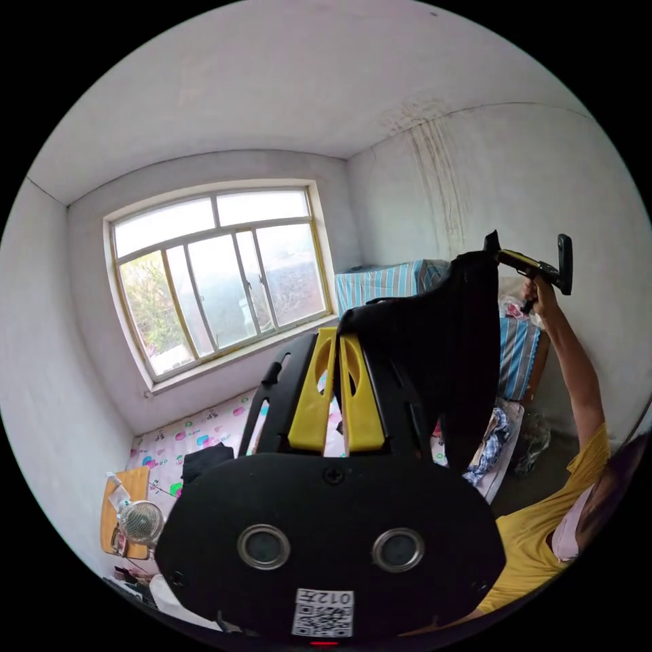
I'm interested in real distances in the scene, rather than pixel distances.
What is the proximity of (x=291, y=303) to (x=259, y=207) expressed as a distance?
1.390 m

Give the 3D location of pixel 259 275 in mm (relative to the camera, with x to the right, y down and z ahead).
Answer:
(-912, -698, 2282)

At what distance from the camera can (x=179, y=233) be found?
160.1 centimetres

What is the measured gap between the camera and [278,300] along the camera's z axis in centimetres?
251.8

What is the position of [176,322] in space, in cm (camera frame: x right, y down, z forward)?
(-177.7, -9.2, 179.1)

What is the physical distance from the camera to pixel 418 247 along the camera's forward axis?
6.844ft

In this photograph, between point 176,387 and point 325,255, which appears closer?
point 176,387

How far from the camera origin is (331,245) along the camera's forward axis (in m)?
2.569

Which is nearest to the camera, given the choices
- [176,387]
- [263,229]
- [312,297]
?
[176,387]

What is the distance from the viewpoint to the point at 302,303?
274.2cm

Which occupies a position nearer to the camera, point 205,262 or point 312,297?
point 205,262

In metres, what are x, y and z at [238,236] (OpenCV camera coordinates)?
(-1.122, -1.140, 2.019)

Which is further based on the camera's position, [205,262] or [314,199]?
[314,199]

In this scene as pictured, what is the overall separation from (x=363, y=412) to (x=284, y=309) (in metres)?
2.619

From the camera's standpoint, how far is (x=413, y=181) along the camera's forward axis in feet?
5.777

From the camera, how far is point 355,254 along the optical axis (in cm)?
282.8

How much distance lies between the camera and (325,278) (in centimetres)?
281.4

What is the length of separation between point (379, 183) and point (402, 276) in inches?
63.53

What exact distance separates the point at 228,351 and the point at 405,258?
8.396ft

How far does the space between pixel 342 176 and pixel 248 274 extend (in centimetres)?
211.3

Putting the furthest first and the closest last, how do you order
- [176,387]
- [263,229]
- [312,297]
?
[312,297] > [263,229] > [176,387]

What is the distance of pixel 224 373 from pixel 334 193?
9.478 feet

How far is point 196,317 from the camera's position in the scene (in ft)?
6.266
